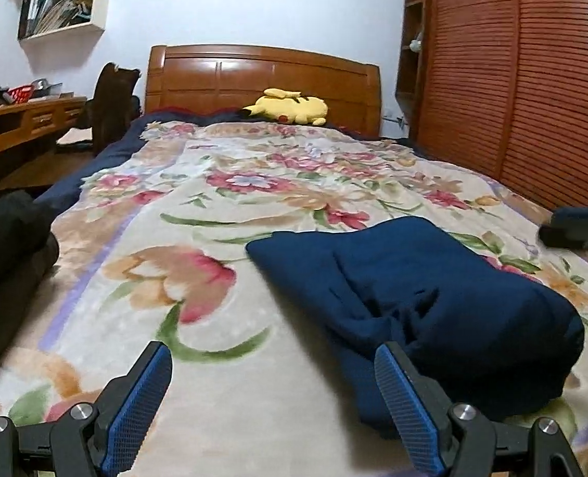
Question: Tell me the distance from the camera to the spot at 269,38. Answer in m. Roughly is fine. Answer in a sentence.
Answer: The spot at 269,38 lies at roughly 1.7 metres from the camera.

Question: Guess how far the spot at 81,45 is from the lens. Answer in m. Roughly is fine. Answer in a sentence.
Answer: The estimated depth of the spot at 81,45 from the camera is 1.4 metres.

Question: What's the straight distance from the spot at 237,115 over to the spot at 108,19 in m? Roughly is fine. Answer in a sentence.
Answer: Going straight from the spot at 237,115 to the spot at 108,19 covers 1.1 metres.

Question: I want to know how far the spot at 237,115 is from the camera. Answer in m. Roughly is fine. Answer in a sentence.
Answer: The spot at 237,115 is at a depth of 1.6 metres.

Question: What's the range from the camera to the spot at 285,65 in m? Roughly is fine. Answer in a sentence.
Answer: The camera depth at the spot at 285,65 is 1.7 metres.

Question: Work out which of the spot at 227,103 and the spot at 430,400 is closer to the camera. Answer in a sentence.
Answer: Weighing the spot at 227,103 against the spot at 430,400 for camera distance, the nearer is the spot at 430,400.

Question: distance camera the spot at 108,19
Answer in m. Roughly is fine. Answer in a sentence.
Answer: The spot at 108,19 has a depth from the camera of 1.4 metres.

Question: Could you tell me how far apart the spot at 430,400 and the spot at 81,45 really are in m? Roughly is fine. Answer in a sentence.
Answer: A straight line from the spot at 430,400 to the spot at 81,45 would be 2.3 metres long.

